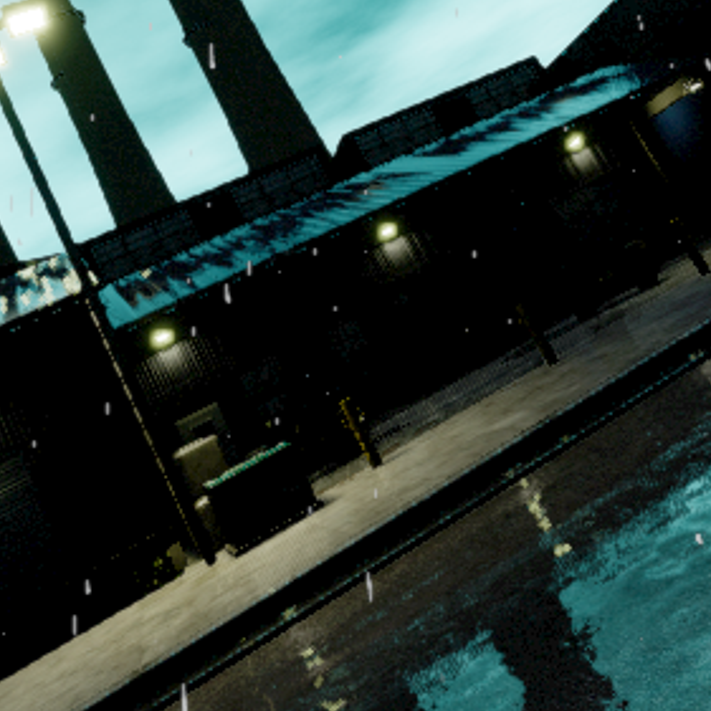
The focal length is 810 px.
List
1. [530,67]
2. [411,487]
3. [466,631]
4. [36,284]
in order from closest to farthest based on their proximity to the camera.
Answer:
[466,631] → [411,487] → [36,284] → [530,67]

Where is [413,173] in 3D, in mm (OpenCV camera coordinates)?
(2004, -6476, 27538)

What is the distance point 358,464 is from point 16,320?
733 centimetres

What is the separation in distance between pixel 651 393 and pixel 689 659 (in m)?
5.97

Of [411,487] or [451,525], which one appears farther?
[411,487]

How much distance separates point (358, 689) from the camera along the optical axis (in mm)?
5994

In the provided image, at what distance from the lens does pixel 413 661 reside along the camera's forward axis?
5.93 m

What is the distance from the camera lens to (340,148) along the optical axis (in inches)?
1381

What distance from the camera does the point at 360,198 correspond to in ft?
87.6

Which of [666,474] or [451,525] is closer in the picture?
[666,474]

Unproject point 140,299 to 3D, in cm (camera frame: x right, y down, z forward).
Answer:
(-647, -184, 2431)

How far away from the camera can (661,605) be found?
4765 millimetres

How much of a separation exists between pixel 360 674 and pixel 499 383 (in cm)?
1218

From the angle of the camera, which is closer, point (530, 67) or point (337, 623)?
point (337, 623)

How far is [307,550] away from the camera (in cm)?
1015

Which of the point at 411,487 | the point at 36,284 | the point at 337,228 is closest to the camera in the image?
the point at 411,487

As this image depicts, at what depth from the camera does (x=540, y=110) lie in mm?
30340

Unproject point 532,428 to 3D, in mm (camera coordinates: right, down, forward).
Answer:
(2051, 747, 9844)

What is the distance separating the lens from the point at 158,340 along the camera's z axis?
2820 centimetres

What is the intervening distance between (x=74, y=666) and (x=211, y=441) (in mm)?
6740

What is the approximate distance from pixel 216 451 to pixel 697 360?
1029cm

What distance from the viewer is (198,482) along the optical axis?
17154 mm

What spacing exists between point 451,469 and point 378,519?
1.18 metres
